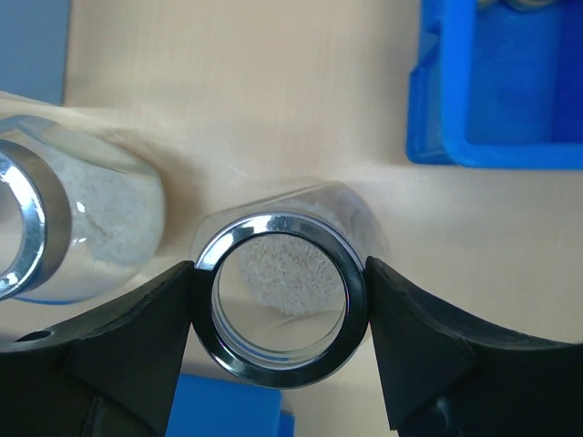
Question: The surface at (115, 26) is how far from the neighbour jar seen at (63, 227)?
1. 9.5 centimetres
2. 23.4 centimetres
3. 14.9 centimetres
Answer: 3. 14.9 centimetres

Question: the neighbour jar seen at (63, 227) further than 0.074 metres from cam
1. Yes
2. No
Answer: 1. Yes

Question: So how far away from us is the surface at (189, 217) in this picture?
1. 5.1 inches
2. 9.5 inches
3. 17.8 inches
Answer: 2. 9.5 inches

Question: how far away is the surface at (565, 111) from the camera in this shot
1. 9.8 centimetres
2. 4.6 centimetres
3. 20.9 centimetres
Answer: 3. 20.9 centimetres

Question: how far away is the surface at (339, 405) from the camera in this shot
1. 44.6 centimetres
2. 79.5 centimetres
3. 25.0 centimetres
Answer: 3. 25.0 centimetres

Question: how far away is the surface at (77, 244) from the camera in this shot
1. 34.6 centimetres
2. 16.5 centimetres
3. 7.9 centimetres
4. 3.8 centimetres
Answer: 2. 16.5 centimetres

